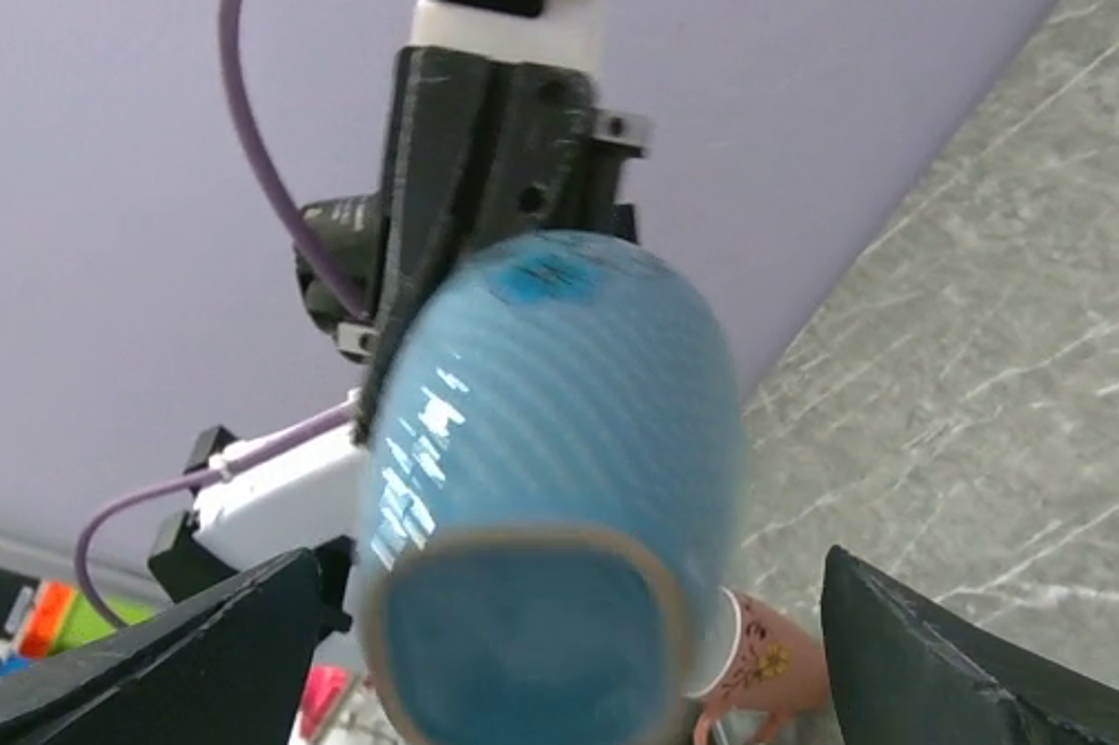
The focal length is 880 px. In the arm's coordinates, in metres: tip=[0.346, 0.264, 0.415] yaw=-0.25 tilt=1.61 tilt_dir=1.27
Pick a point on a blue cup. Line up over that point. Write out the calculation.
Blue cup: at (548, 512)
Spot straight below the gripper: (565, 566)
Error right in the image ≈ 0.021 m
Error up in the image ≈ -0.010 m (measured in the arm's xy plane; from this camera angle, the point appears above the landing spot)
Image right, in the arm's axes = (cos(yaw), sin(yaw)) = (cos(-0.25), sin(-0.25)) = (0.969, -0.247)
Image up, in the arm's axes = (-sin(yaw), cos(yaw)) = (0.247, 0.969)
Move = error right × image right + error up × image up = 0.021 × (0.969, -0.247) + (-0.010) × (0.247, 0.969) = (0.018, -0.015) m
Target = tip + move = (0.346, 0.264) + (0.018, -0.015) = (0.364, 0.249) m
Distance to move = √(0.018² + (-0.015)²) = 0.023 m
Lined up before the move (within 0.02 m)? 0.023 ≥ 0.02, so no
